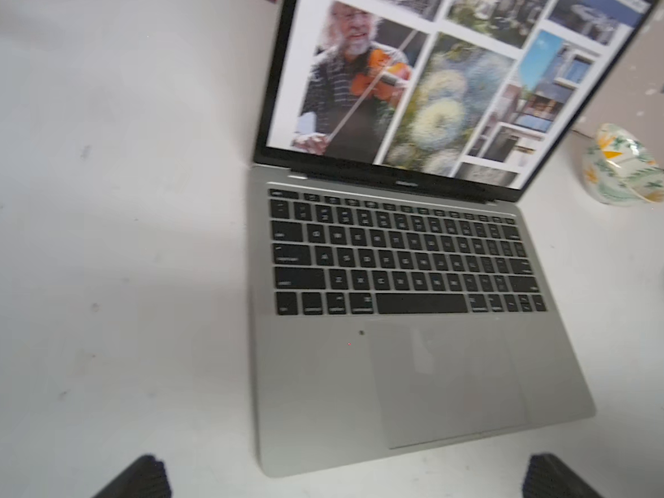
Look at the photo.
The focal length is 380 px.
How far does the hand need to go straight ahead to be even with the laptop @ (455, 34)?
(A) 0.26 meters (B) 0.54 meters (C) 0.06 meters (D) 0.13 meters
(A) 0.26 meters
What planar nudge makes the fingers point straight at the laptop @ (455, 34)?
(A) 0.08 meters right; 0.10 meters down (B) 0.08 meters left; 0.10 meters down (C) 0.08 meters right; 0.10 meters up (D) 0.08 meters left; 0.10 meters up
(C) 0.08 meters right; 0.10 meters up
